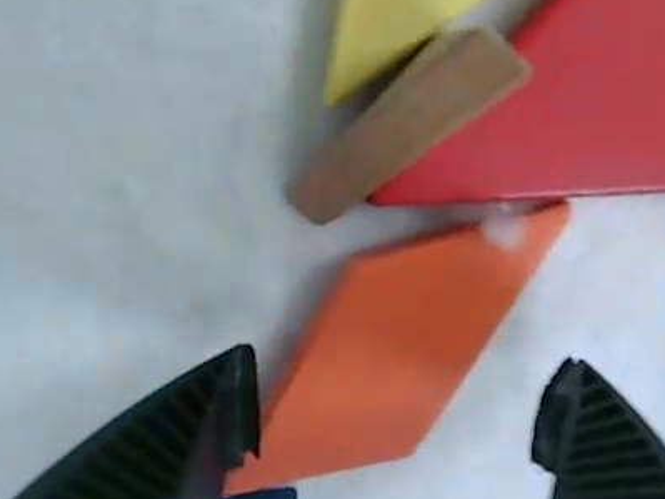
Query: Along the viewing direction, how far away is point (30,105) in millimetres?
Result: ~119mm
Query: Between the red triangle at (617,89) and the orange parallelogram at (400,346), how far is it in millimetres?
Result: ~52mm
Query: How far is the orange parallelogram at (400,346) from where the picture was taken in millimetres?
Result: ~129mm
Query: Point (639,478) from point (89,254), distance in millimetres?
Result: ~90mm
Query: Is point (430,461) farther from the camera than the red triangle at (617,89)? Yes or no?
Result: yes
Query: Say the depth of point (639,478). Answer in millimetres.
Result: ~99mm
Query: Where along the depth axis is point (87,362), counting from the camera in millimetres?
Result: ~135mm
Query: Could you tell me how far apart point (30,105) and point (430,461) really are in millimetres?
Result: ~95mm
